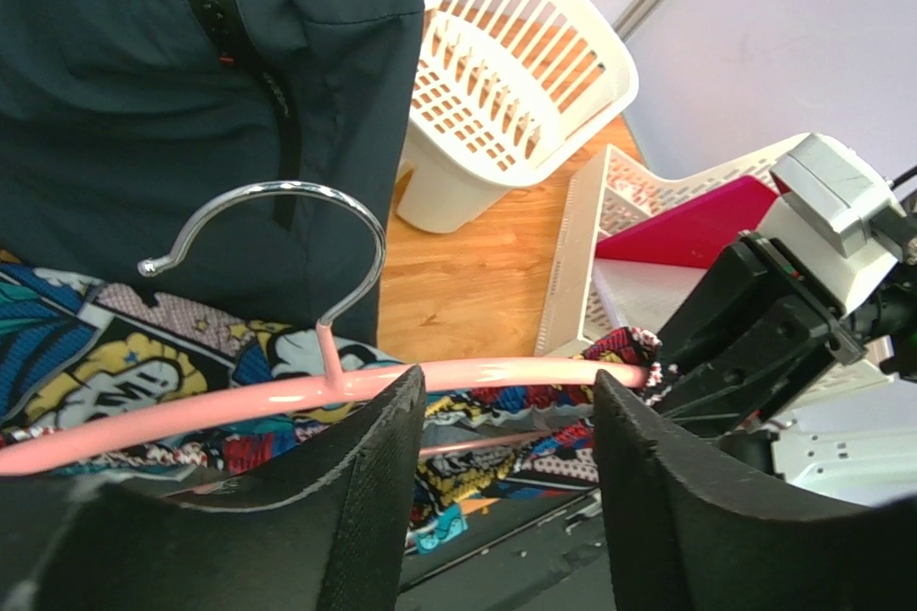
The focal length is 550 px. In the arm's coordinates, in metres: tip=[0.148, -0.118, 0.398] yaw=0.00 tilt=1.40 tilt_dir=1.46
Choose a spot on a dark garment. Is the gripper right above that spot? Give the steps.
Dark garment: at (116, 128)
Where the gripper would land: (254, 529)
Gap right in the image ~ -0.139 m
Gap up in the image ~ 0.151 m
Image right, in the arm's axes = (cos(yaw), sin(yaw)) = (cos(0.00), sin(0.00)) = (1.000, 0.000)
Image up, in the arm's axes = (-sin(yaw), cos(yaw)) = (0.000, 1.000)
Move = gap right * image right + gap up * image up = -0.139 * (1.000, 0.000) + 0.151 * (0.000, 1.000) = (-0.139, 0.151) m
Goal = tip + move = (0.148, -0.118) + (-0.139, 0.151) = (0.009, 0.033) m
Length of the move = sqrt((-0.139)**2 + 0.151**2) = 0.205 m
Lined up (within 0.02 m)? 0.205 >= 0.02, so no
